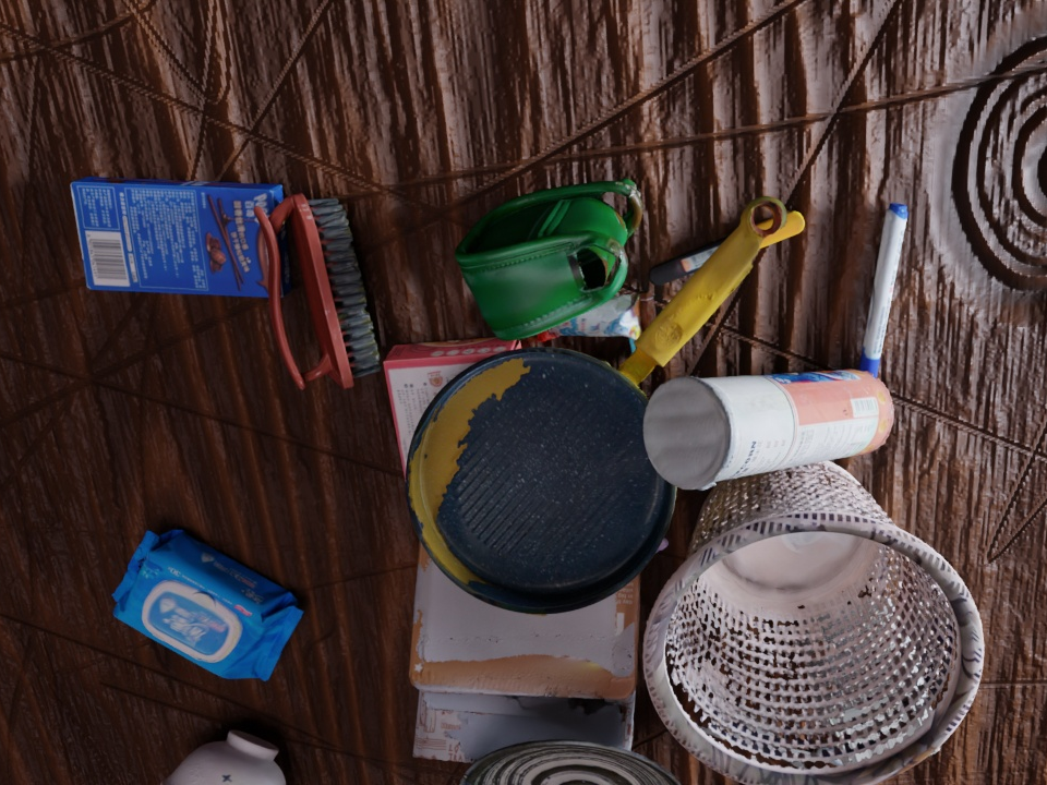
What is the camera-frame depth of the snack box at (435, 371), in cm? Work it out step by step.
Opposite edges: (517, 341), (402, 464)
Real size across the view ≈ 13.6 cm
Apparent size = √((517 − 402)² + (464 − 341)²) = 168 px
Focal length ≈ 1000 px
Depth = focal length × real size ÷ apparent size = 1000 × 13.6 ÷ 168 = 81.0 cm
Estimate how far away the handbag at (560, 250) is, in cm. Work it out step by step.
Opposite edges: (465, 283), (642, 196)
Real size across the view ≈ 13.8 cm
Apparent size = √((642 − 465)² + (283 − 196)²) = 197 px
Depth = focal length × real size ÷ apparent size = 1000 × 13.8 ÷ 197 = 70.1 cm
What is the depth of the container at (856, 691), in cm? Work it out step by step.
Opposite edges: (864, 588), (864, 766)
Real size across the view ≈ 14.8 cm
Apparent size = 766 − 588 = 178 px
Depth = focal length × real size ÷ apparent size = 1000 × 14.8 ÷ 178 = 83.1 cm
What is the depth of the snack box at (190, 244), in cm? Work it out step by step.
Opposite edges: (70, 190), (283, 199)
Real size across the view ≈ 16.5 cm
Apparent size = √((283 − 70)² + (199 − 190)²) = 213 px
Depth = focal length × real size ÷ apparent size = 1000 × 16.5 ÷ 213 = 77.5 cm
